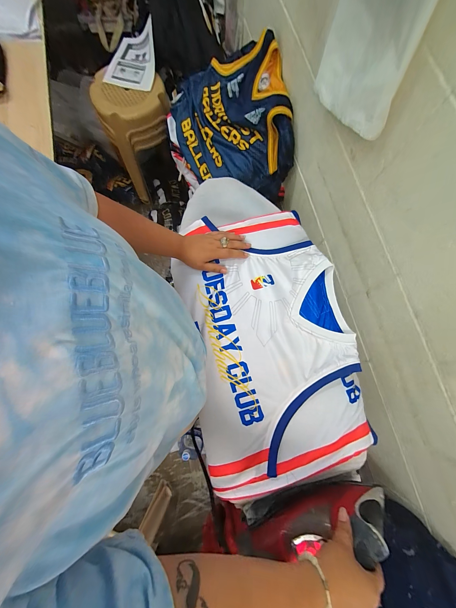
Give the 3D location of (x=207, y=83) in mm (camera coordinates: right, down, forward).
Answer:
(-77, -818, 849)

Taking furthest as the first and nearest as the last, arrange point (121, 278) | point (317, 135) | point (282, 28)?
point (282, 28)
point (317, 135)
point (121, 278)

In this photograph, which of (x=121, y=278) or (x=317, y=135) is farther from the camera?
(x=317, y=135)

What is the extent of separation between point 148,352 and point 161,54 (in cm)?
147.4

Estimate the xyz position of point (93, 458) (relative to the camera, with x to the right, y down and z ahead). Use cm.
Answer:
(-8.6, 9.9, 13.7)

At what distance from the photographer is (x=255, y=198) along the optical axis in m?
0.631

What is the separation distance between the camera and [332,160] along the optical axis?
61.2cm

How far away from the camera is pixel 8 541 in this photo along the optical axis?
9.7cm

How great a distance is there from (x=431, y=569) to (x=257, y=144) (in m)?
1.237

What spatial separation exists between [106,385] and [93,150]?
1.656m

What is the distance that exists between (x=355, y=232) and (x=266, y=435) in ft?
1.812

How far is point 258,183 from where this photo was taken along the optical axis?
2.718 ft

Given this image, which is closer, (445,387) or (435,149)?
(435,149)

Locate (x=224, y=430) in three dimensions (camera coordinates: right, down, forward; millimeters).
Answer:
(-9, 272, 465)

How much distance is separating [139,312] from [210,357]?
311 mm

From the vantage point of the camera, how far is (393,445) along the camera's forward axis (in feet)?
2.045

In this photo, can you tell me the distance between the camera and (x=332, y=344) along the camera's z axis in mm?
500

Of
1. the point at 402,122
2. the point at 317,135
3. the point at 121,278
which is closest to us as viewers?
the point at 121,278

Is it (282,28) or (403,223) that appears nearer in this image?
(403,223)

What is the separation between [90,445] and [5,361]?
0.236ft

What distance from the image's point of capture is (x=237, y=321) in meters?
0.505

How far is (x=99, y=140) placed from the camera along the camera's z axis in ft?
4.215

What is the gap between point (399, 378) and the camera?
0.562 m
